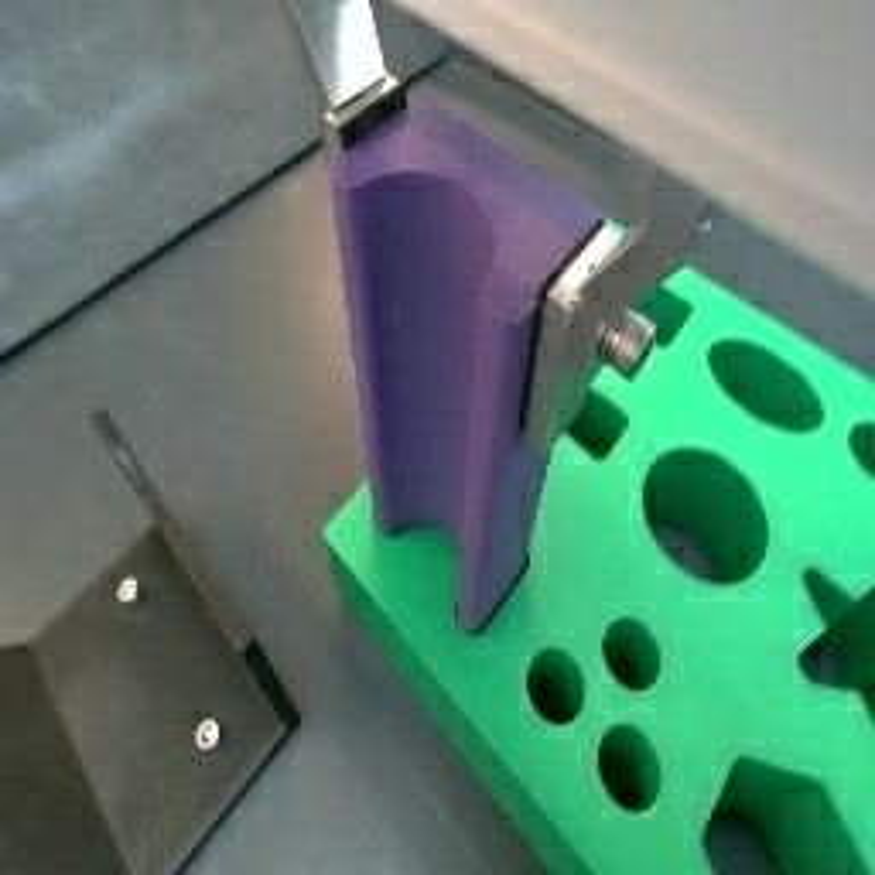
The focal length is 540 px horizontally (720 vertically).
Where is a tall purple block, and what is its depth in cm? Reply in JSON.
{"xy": [452, 244], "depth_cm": 12.9}
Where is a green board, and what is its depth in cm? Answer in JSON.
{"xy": [681, 661], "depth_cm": 20.2}
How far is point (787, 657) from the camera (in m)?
0.201
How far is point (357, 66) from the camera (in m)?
0.128
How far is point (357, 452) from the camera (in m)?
0.316
